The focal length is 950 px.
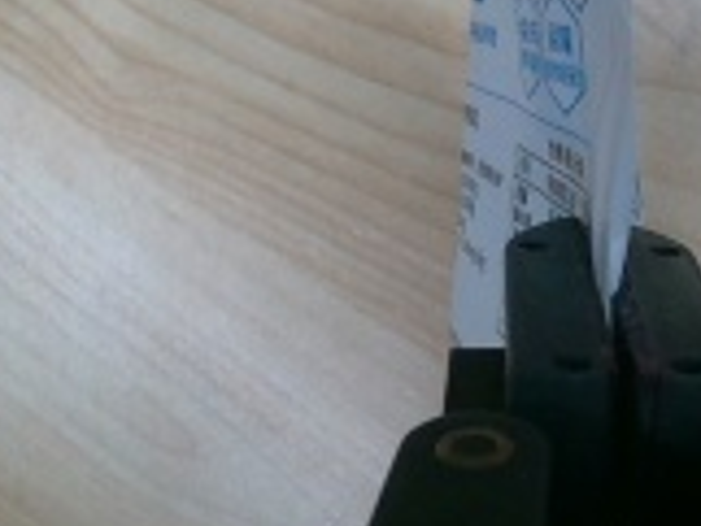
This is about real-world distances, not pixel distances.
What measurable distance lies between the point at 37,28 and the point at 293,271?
0.08 m

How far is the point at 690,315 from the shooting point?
0.09 m

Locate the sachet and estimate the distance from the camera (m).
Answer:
[550, 10], 0.116 m

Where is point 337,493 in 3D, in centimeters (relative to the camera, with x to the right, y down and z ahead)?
(-0.2, 5.2, 21.5)

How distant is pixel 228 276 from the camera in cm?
21.8

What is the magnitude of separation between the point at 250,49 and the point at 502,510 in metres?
0.17

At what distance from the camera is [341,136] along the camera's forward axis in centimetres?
21.2

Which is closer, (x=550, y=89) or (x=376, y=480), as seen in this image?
(x=550, y=89)

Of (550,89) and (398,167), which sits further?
(398,167)

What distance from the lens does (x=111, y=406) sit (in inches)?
8.81

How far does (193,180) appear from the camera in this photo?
21.8cm

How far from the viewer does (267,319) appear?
0.710 ft

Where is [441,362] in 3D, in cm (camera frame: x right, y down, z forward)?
(2.1, 2.2, 21.0)

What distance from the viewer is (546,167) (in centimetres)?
12.5

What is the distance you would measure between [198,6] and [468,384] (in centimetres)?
14.9

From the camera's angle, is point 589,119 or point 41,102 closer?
point 589,119

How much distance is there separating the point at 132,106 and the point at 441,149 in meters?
0.07

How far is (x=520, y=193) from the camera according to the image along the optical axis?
0.14 meters
